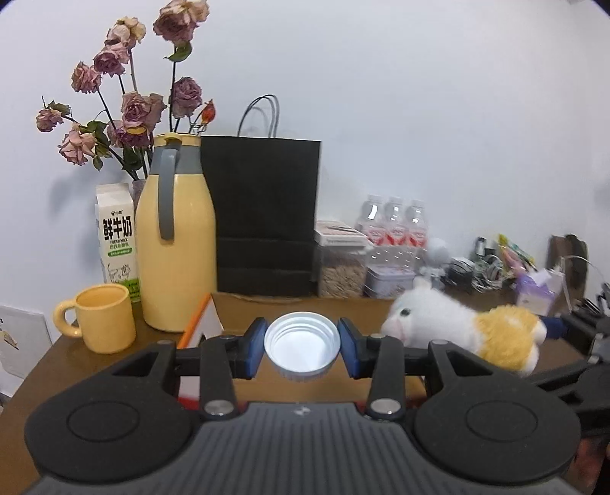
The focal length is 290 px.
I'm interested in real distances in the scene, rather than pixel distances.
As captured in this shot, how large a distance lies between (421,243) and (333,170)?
0.956ft

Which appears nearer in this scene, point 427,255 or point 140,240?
point 140,240

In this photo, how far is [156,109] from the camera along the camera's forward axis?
381 millimetres

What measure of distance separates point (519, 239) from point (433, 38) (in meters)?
0.746

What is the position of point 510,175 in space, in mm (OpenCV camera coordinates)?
(701, -271, 750)

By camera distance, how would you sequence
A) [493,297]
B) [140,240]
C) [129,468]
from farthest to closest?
1. [493,297]
2. [140,240]
3. [129,468]

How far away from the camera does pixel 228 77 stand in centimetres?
55.6

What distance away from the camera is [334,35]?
56.2cm

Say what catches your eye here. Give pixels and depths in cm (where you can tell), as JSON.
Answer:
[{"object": "plush toy", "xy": [469, 335]}, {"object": "black paper bag", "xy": [267, 217], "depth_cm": 55.1}, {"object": "yellow mug", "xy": [103, 318], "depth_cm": 31.8}, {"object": "milk carton", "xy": [116, 240], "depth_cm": 44.7}, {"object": "brown table", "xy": [95, 366]}, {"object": "white screw cap", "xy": [302, 345], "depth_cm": 12.9}]

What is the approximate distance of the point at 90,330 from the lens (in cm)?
31.4

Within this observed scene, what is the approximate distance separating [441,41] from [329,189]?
1.966ft

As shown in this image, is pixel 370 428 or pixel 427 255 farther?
pixel 427 255

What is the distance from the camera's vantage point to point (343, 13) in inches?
21.40

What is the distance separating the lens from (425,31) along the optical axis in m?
0.582

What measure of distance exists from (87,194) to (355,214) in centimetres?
69.5

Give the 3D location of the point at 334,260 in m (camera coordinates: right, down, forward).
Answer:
(0.064, 0.011, 0.581)

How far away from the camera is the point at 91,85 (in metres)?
0.346

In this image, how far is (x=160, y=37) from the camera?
1.588 feet
